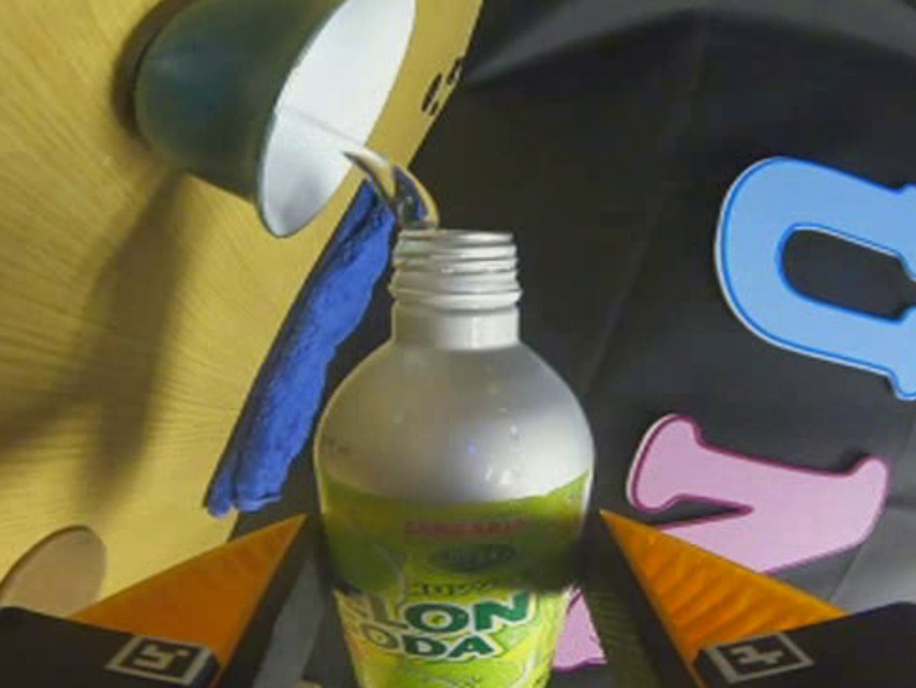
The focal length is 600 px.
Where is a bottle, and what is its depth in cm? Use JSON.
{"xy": [454, 435], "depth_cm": 10.6}
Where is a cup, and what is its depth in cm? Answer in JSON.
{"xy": [269, 67], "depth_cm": 9.3}
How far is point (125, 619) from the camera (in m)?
0.08
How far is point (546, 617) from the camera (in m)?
0.12
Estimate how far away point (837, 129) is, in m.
0.49
